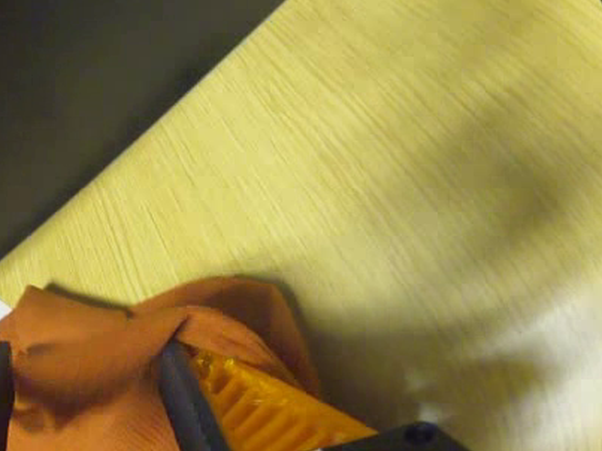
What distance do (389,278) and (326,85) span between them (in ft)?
0.36

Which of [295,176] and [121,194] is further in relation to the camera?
[121,194]

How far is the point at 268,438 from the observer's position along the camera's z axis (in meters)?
0.10

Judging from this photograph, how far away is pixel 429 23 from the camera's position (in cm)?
21.9

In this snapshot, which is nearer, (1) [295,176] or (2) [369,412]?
(2) [369,412]

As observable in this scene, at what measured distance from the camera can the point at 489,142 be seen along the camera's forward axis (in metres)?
0.20

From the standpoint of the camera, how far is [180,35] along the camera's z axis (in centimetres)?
21.6

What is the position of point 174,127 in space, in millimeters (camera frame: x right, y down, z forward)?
(-75, -66, 273)

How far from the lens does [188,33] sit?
220 millimetres

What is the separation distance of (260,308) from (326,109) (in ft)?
0.37

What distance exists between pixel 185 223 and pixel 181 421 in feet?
0.51

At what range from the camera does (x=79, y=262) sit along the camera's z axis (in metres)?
0.28

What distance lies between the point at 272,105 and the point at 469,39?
0.370ft

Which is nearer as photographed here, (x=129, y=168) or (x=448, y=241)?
(x=448, y=241)

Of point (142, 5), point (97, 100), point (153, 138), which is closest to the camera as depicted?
point (142, 5)

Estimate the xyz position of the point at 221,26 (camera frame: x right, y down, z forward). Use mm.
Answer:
(-36, -119, 233)

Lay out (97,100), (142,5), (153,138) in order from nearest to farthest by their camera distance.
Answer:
(142,5), (97,100), (153,138)

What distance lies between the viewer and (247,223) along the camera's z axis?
0.799ft

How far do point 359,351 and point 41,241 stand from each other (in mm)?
231

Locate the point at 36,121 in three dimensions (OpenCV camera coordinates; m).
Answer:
(-0.127, -0.057, 0.202)

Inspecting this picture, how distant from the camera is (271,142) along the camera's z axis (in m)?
0.25

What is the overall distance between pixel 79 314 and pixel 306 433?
0.19m

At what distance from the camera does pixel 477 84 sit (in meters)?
0.21
